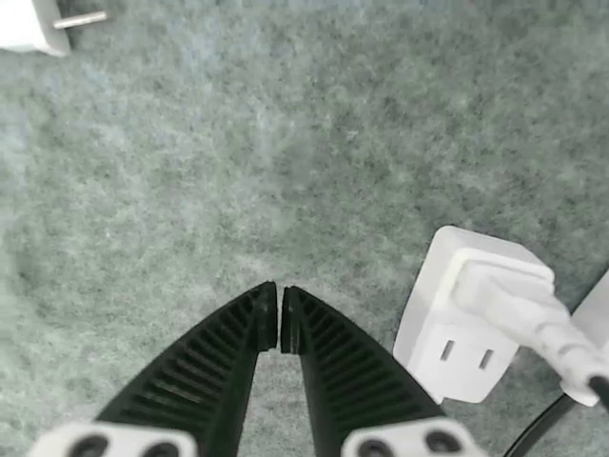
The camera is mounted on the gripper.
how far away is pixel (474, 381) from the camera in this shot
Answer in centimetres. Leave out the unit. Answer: 12.9
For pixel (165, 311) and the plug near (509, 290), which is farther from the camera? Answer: pixel (165, 311)
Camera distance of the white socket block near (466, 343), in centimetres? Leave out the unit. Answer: 12.4
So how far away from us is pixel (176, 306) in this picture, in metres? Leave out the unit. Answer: 0.141
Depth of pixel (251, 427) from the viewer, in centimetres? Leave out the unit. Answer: 15.5
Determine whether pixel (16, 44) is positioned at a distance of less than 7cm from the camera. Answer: No
